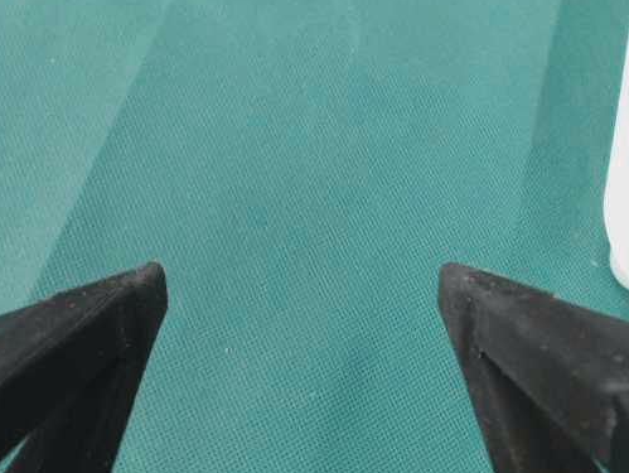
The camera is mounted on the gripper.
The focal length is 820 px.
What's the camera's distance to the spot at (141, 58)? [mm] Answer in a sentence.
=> It's about 278 mm away.
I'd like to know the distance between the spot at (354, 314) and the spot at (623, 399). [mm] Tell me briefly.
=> Looks like 179 mm.
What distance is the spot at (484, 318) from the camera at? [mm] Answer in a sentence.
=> Its depth is about 127 mm.
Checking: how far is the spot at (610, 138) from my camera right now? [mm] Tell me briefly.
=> 311 mm.
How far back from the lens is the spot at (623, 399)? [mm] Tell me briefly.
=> Approximately 82 mm.
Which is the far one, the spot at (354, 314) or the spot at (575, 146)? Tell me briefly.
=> The spot at (575, 146).
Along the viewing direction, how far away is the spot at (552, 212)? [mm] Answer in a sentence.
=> The spot at (552, 212) sits about 293 mm away.
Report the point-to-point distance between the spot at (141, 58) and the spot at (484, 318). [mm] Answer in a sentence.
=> That's roughly 187 mm.
